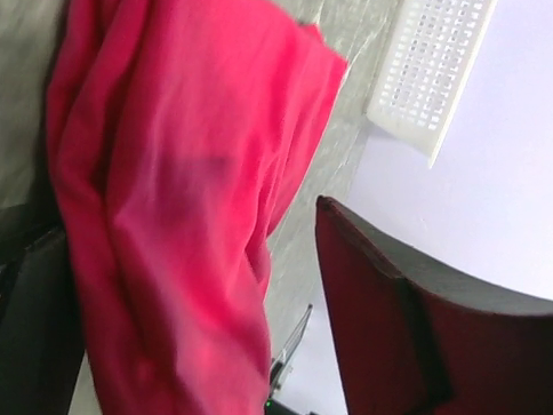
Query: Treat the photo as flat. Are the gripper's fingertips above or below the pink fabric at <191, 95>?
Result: below
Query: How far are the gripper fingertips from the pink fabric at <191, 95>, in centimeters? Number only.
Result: 4
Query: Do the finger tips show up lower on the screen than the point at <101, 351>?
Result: no
